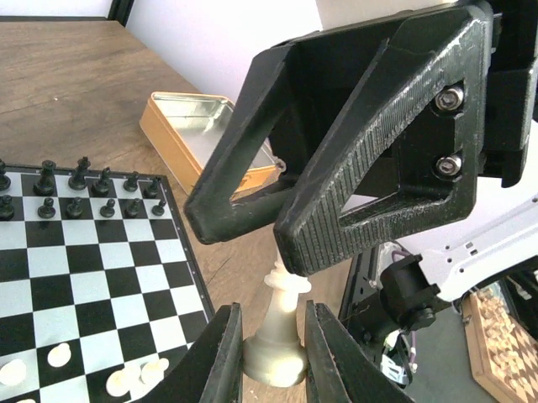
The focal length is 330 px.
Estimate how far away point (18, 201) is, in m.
0.332
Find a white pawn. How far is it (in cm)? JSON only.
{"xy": [273, 353], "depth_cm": 8.2}
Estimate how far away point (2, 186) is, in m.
0.328
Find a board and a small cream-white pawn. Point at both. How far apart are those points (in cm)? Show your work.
Board: at (111, 287), depth ≈ 33.1 cm
Small cream-white pawn: at (154, 369), depth ≈ 30.4 cm
Difference in the image plane ≈ 8.8 cm
Depth difference = 33.1 - 30.4 = 2.7 cm
Total distance = √(difference in the image plane² + depth difference²) = √(8.8² + 2.7²) = 9.2 cm
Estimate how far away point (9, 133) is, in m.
0.394
